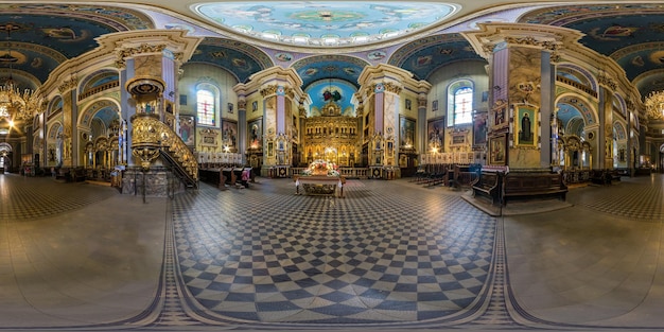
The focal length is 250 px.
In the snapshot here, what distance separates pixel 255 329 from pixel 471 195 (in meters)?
6.59

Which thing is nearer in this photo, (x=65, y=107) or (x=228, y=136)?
(x=65, y=107)

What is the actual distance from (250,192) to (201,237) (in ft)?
13.5

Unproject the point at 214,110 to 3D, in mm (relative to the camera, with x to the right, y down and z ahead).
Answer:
(-6793, -3197, 14742)

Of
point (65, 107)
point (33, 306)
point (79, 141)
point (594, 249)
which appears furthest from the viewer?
point (79, 141)

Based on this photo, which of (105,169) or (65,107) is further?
(105,169)

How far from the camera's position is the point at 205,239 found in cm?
295

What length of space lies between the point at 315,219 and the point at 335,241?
1.09 metres

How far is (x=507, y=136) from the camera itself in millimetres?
7617

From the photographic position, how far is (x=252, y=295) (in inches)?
70.3

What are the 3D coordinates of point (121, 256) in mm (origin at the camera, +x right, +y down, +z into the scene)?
(-2115, 905, 2555)

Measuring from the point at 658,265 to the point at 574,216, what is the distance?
1941 millimetres

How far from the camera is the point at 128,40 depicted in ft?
12.0

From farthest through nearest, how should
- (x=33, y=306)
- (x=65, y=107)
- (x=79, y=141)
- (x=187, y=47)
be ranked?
(x=79, y=141) → (x=65, y=107) → (x=187, y=47) → (x=33, y=306)

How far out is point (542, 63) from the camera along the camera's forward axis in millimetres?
6656

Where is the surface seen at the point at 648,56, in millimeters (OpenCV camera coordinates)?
(4534, -1564, 3643)

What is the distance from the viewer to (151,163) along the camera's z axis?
6430 mm

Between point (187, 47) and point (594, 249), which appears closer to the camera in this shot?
point (594, 249)

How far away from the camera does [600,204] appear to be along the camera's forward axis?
5.27 metres

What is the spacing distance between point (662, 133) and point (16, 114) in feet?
69.8

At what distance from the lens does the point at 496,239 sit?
3.07 m

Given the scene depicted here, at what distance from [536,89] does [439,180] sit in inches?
173

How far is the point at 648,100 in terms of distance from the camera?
19.3 ft
